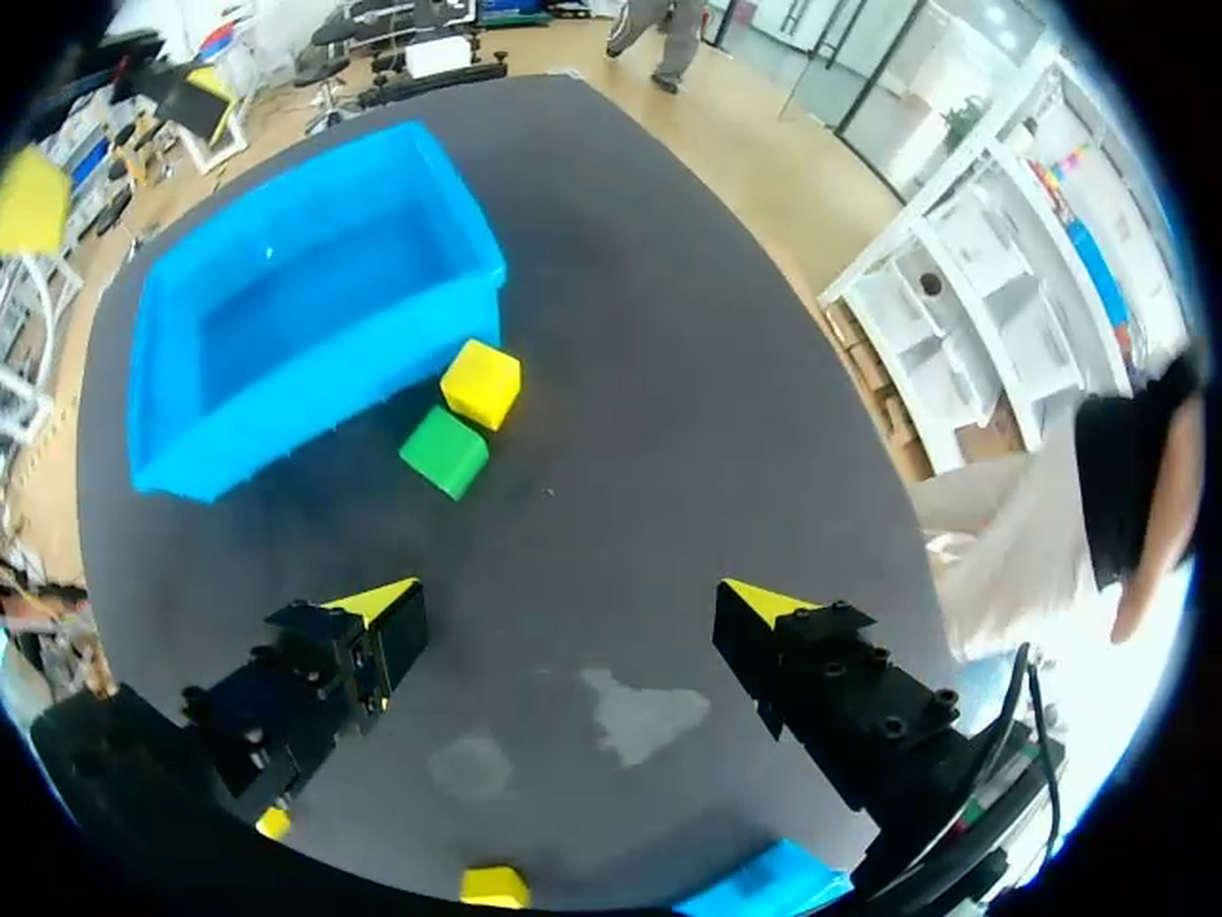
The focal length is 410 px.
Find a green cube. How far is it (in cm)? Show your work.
Location: (443, 453)
Edge pixels: (426, 478), (467, 425)
Size in the image = sqrt((467 - 426)**2 + (478 - 425)**2) = 67 px
True size ~ 3.1 cm
Depth = focal length * true size / size in the image = 410 * 3.1 / 67 = 19.0 cm
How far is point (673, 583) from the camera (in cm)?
19.5
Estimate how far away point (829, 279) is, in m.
1.250
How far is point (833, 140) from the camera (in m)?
1.655
